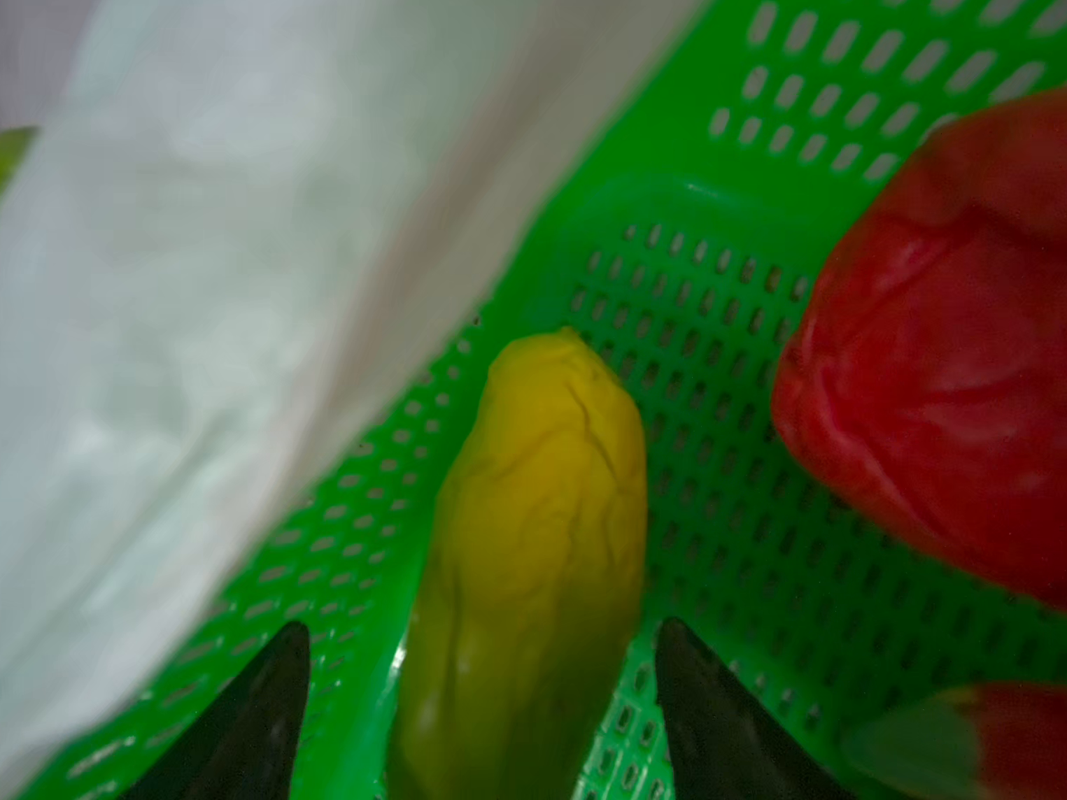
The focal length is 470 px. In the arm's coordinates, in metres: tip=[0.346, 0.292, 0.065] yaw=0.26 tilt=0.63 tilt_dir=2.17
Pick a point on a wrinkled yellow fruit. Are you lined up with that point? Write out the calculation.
Wrinkled yellow fruit: pixel (539, 514)
Where the gripper would land if lowered straight down: (478, 644)
Gap right in the picture ~ 0.012 m
Gap up in the picture ~ 0.024 m
Picture right, in the arm's axes = (cos(yaw), sin(yaw)) = (cos(0.26), sin(0.26)) = (0.966, 0.257)
Picture up, in the arm's axes = (-sin(yaw), cos(yaw)) = (-0.257, 0.966)
Move = gap right * picture right + gap up * picture up = 0.012 * (0.966, 0.257) + 0.024 * (-0.257, 0.966) = (0.005, 0.026) m
Goal = tip + move = (0.346, 0.292) + (0.005, 0.026) = (0.351, 0.318) m
Distance to move = sqrt(0.005**2 + 0.026**2) = 0.026 m
Lined up (within 0.02 m)? 0.026 >= 0.02, so no
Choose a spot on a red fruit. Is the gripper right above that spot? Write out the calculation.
Red fruit: pixel (985, 368)
Where the gripper would land if lowered straight down: (478, 644)
Gap right in the picture ~ 0.077 m
Gap up in the picture ~ 0.047 m
Picture right, in the arm's axes = (cos(yaw), sin(yaw)) = (cos(0.26), sin(0.26)) = (0.966, 0.257)
Picture up, in the arm's axes = (-sin(yaw), cos(yaw)) = (-0.257, 0.966)
Move = gap right * picture right + gap up * picture up = 0.077 * (0.966, 0.257) + 0.047 * (-0.257, 0.966) = (0.062, 0.065) m
Goal = tip + move = (0.346, 0.292) + (0.062, 0.065) = (0.408, 0.357) m
Distance to move = sqrt(0.062**2 + 0.065**2) = 0.090 m
Lined up (within 0.02 m)? 0.090 >= 0.02, so no
